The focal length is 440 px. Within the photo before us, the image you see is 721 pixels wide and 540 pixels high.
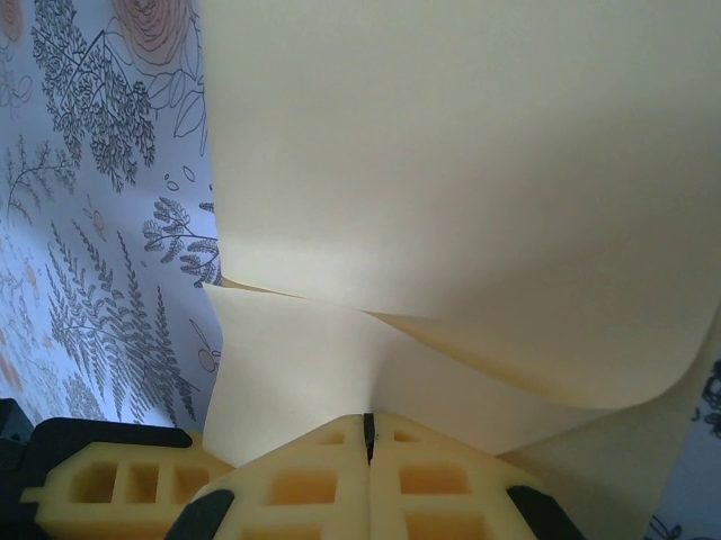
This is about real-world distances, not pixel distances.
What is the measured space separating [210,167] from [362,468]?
0.260 ft

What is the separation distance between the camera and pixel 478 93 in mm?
62

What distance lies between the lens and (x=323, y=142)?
0.270ft

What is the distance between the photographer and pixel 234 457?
0.124 meters

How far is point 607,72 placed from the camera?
5.2cm

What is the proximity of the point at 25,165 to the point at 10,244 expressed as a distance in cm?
8.7

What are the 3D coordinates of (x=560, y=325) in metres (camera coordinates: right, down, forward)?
(0.029, 0.008, 0.064)

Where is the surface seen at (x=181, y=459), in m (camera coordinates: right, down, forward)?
(-0.051, 0.053, 0.123)

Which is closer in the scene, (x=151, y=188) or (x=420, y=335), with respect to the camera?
(x=420, y=335)

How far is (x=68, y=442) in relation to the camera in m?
0.113

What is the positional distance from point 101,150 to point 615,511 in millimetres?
168

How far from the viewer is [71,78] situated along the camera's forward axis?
147 mm

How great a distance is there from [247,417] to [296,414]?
2.0 centimetres

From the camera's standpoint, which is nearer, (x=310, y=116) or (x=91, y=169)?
(x=310, y=116)

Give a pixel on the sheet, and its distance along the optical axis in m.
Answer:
(451,169), 0.068 m

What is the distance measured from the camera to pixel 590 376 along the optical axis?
63 millimetres

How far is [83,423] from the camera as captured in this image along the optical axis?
0.118m

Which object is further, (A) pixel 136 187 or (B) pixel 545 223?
(A) pixel 136 187
